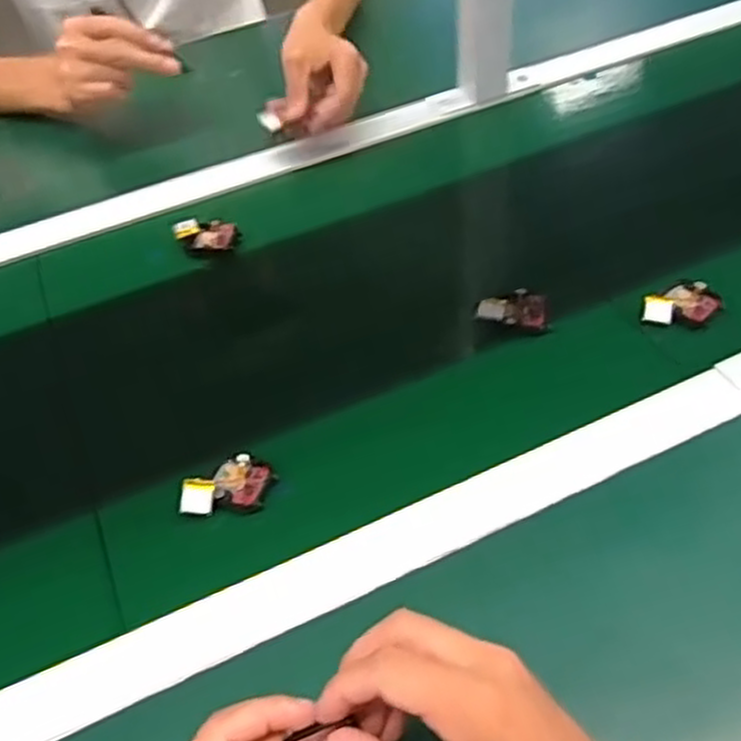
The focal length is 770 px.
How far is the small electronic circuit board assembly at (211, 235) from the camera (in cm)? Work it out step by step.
Edge pixels: (172, 234), (240, 237)
Actual size ≈ 6.0 cm
Size in pixels = √((240 - 172)² + (237 - 234)²) = 68 px
Depth = focal length · actual size / size in pixels = 770 · 6.0 / 68 = 67.9 cm
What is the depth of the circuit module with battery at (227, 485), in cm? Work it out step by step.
Edge pixels: (180, 488), (275, 481)
Actual size ≈ 6.2 cm
Size in pixels = √((275 - 180)² + (488 - 481)²) = 95 px
Depth = focal length · actual size / size in pixels = 770 · 6.2 / 95 = 50.3 cm
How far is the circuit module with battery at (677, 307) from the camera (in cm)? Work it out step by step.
Edge pixels: (641, 305), (723, 305)
Actual size ≈ 6.3 cm
Size in pixels = 723 - 641 = 82 px
Depth = focal length · actual size / size in pixels = 770 · 6.3 / 82 = 59.2 cm
